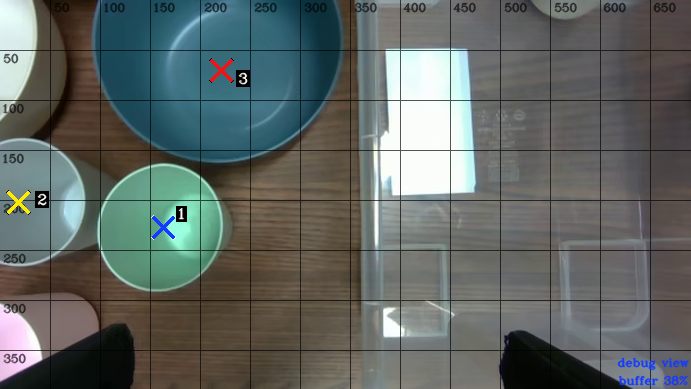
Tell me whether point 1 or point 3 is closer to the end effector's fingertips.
point 1
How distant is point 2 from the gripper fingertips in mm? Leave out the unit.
276
